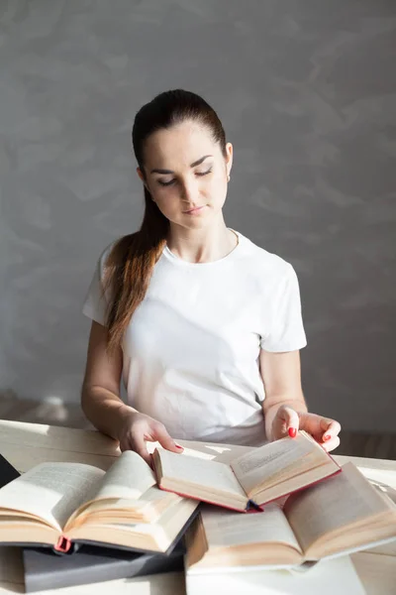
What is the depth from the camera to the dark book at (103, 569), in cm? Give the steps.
Edge pixels: (23, 571), (183, 558)
True size parallel to the image plane: about 19.0 cm
Size in pixels = sqrt((183 - 23)^2 + (571 - 558)^2) = 161 px
Focal length: about 700 px
Distance = focal length * true size / size in pixels = 700 * 19.0 / 161 = 82.6 cm
